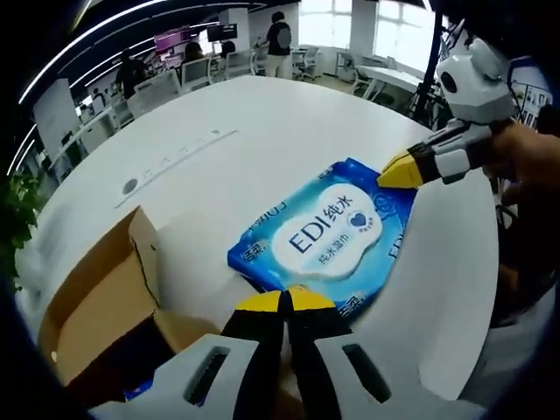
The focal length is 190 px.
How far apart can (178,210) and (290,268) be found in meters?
0.176

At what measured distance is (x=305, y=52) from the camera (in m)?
3.121

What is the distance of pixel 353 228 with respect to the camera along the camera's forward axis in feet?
0.521

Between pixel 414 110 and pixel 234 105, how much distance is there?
29.58 inches

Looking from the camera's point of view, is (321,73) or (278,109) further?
(321,73)

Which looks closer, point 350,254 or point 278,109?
point 350,254

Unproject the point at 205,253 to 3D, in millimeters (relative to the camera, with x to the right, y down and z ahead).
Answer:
(-88, 48, 184)

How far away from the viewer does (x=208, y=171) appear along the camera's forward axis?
0.878ft

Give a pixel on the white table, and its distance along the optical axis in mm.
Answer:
[289,132], 335 mm

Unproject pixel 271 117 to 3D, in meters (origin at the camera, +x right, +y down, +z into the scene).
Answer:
(-0.034, -0.207, 0.384)

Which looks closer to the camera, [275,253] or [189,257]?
[275,253]

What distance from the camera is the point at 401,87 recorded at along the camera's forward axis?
1.251m

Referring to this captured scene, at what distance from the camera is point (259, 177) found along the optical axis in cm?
25.5

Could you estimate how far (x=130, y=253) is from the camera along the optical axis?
0.162 m

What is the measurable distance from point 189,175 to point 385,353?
0.345 m

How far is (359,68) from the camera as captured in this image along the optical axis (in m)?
1.480

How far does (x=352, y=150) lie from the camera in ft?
0.972

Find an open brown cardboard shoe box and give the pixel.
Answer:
[101,302]

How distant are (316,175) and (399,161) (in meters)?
0.125

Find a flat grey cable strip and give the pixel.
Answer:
(184,160)
